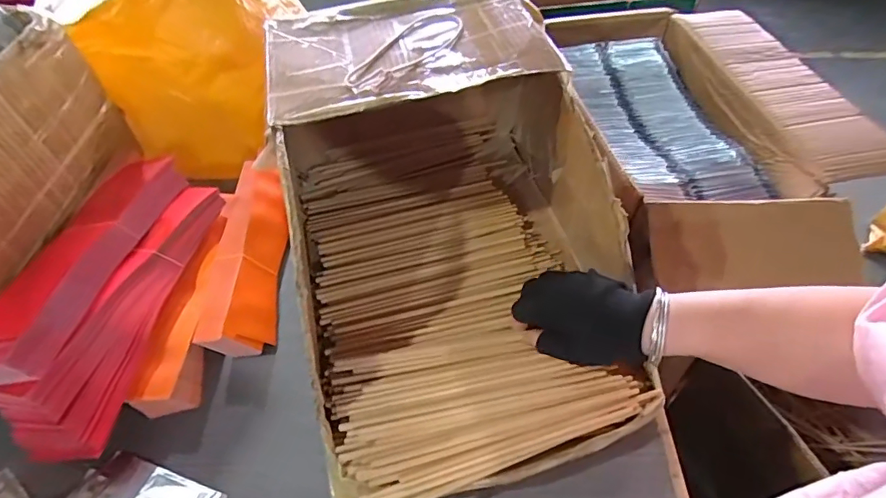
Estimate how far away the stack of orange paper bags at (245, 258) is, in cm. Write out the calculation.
Edges: (254, 162), (231, 356)
Actual size ≈ 23.0 cm
Size in the image = √((254 − 231)² + (356 − 162)²) = 195 px
Focal length ≈ 490 px
Depth = focal length × actual size ÷ size in the image = 490 × 23.0 ÷ 195 = 57.8 cm
